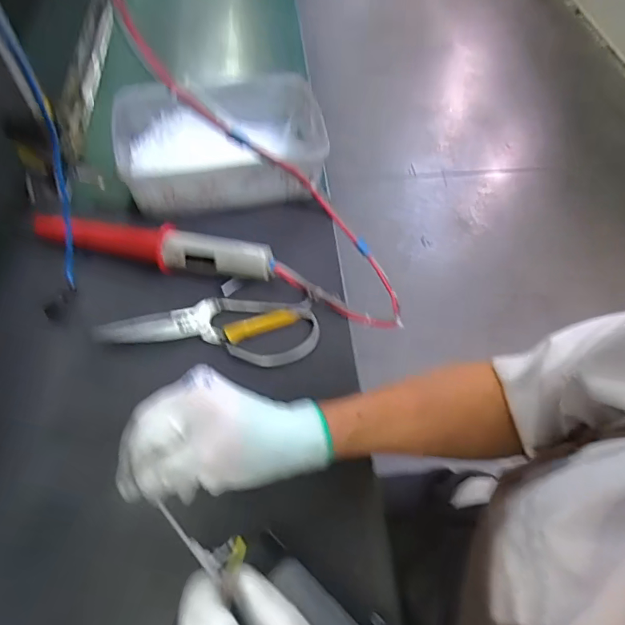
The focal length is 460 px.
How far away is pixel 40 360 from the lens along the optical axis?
1.423 ft

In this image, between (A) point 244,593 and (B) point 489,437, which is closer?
(A) point 244,593

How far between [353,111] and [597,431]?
5.745 feet

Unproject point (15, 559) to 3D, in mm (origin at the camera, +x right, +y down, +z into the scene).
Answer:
(-234, 195, 364)

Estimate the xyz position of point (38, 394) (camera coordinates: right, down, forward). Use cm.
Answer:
(-25.4, 7.6, 42.8)

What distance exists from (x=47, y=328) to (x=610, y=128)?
2.042m

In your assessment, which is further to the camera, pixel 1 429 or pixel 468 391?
pixel 1 429

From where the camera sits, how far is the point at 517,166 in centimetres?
171.8

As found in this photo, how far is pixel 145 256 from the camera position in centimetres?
46.4

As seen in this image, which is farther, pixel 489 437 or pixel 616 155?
pixel 616 155

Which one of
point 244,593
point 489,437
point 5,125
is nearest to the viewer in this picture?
point 244,593

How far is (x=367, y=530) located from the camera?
36.2 cm

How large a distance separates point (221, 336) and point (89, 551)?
20.7 cm

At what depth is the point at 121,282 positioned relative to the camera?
0.459 metres

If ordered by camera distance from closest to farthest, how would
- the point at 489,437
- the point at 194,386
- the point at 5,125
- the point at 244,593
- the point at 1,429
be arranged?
the point at 244,593
the point at 194,386
the point at 489,437
the point at 1,429
the point at 5,125

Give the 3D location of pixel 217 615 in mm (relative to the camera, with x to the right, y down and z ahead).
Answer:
(-44, 141, 215)

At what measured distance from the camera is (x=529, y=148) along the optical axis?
1.720 metres

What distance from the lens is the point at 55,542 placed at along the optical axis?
0.377m

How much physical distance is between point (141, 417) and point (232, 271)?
174mm

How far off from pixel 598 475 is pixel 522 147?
179.6 cm

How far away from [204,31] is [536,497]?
1.058 metres

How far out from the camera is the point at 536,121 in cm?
170.8

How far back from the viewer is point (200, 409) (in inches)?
11.87
